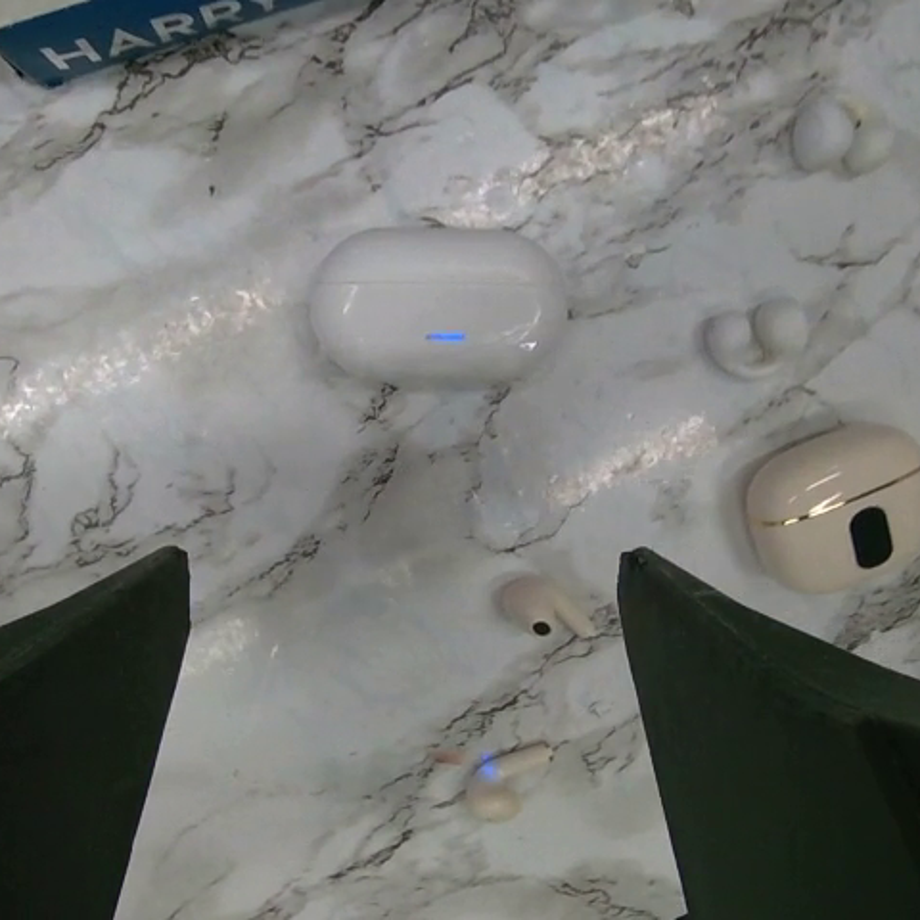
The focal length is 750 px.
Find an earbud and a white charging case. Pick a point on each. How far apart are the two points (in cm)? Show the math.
Earbud: pixel (752, 344), depth ≈ 22.0 cm
White charging case: pixel (428, 307), depth ≈ 19.0 cm
Gap across the image ≈ 9.5 cm
Depth gap = 22.0 - 19.0 = 3.0 cm
Straight-line distance = √(gap across the image² + depth gap²) = √(9.5² + 3.0²) = 10.0 cm
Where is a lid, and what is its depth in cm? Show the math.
Location: (850, 460)
Edge pixels: (748, 505), (911, 437)
Size in pixels = √((911 - 748)² + (505 - 437)²) = 177 px
True size ≈ 5.0 cm
Depth = focal length · true size / size in pixels = 750 · 5.0 / 177 = 21.2 cm
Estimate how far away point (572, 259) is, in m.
0.215
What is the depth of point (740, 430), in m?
0.229
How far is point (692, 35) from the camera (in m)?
0.207
